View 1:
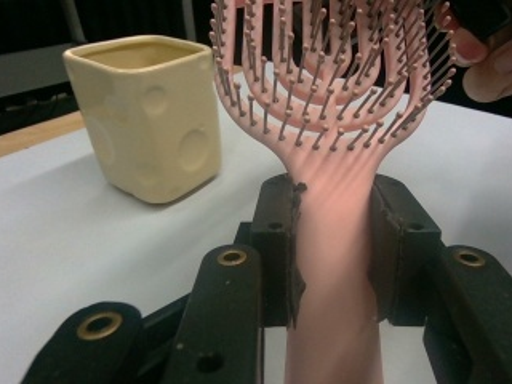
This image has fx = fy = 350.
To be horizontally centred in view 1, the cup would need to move right.
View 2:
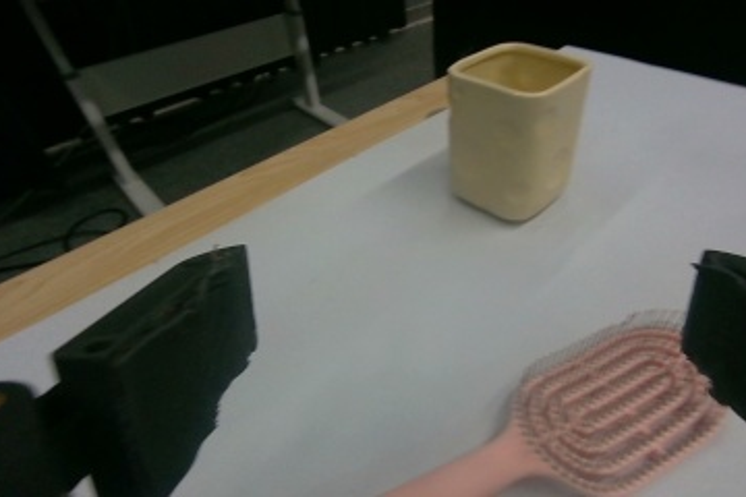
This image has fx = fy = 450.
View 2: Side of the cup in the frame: right.
